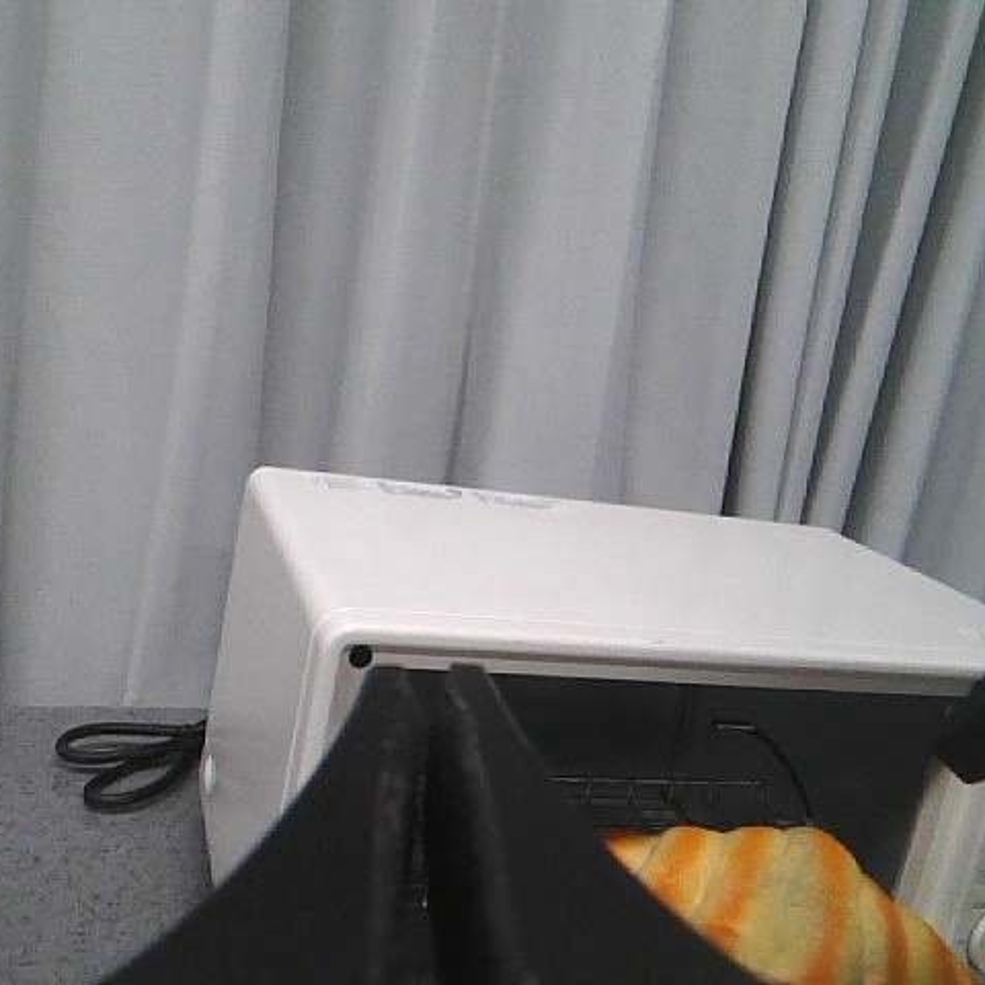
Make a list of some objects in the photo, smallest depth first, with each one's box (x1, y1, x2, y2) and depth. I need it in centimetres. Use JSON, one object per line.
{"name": "orange striped bread", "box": [607, 827, 975, 985], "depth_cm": 36.8}
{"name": "black power cord", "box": [55, 720, 205, 813], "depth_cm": 59.1}

